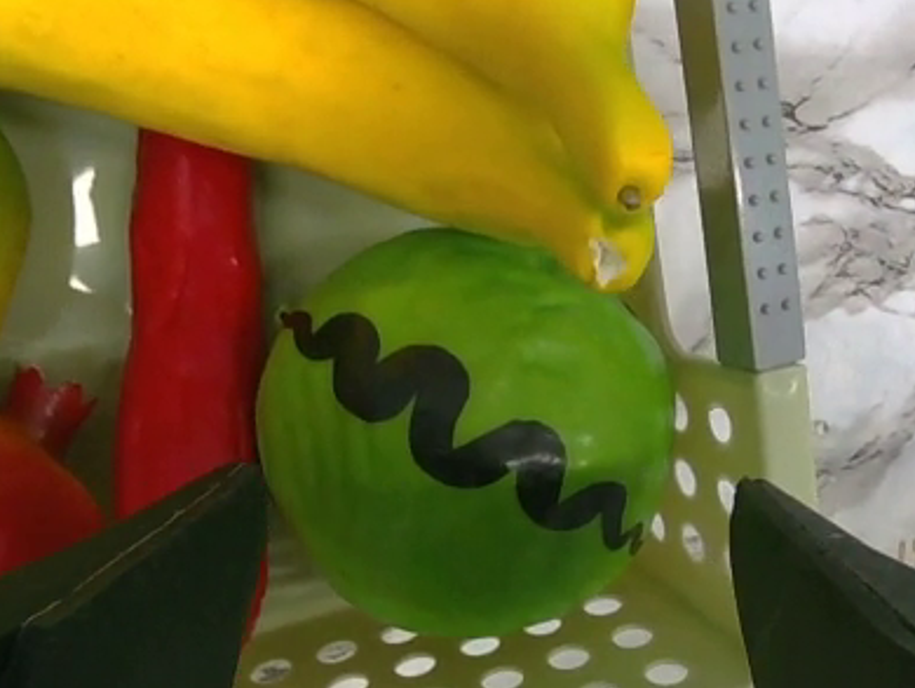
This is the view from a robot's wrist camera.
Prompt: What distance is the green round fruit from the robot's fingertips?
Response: 0.013 meters

